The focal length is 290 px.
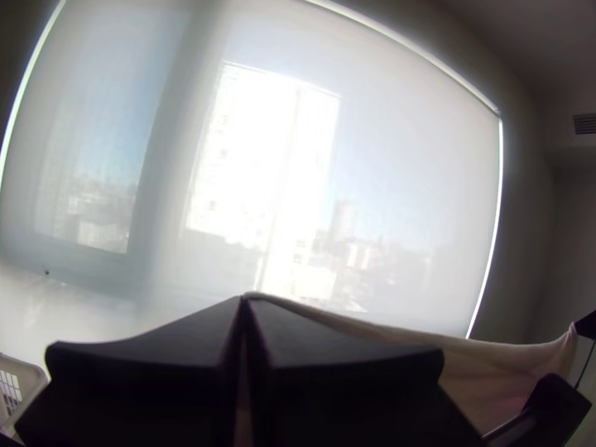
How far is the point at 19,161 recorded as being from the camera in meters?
0.518

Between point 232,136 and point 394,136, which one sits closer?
point 232,136

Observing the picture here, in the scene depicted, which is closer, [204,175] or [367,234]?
[204,175]

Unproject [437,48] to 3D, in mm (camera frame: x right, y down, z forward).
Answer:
(602, -690, 897)

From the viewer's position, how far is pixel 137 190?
2.131 ft

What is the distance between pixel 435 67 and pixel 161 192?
1105 millimetres

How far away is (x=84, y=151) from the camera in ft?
1.946

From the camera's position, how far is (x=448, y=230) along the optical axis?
978 millimetres

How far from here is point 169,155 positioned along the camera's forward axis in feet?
2.207

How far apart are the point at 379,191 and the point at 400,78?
42.5 centimetres

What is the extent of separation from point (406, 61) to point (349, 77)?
28.9 centimetres

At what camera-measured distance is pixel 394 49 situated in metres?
0.866

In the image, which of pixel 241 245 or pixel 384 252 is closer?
pixel 241 245

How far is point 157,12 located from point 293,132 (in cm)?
58.2

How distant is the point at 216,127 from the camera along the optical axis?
707 mm

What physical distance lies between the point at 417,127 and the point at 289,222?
57.2 centimetres

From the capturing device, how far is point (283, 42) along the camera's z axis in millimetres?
745

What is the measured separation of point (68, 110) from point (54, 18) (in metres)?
0.417

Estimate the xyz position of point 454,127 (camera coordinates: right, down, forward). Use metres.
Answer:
(0.638, -0.373, 0.966)

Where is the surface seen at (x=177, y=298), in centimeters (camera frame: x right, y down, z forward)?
(-31.4, 20.1, 68.9)

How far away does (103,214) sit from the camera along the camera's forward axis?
2.028ft
